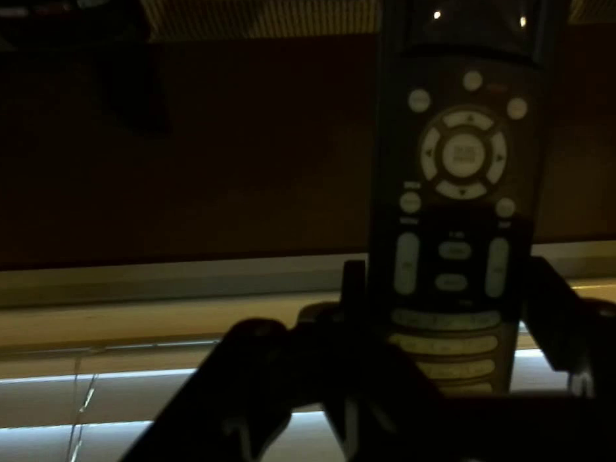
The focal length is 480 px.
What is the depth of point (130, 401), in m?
0.44
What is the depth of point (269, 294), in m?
0.42
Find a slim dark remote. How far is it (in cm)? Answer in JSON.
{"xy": [467, 42], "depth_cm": 12.3}
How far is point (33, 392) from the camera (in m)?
0.44
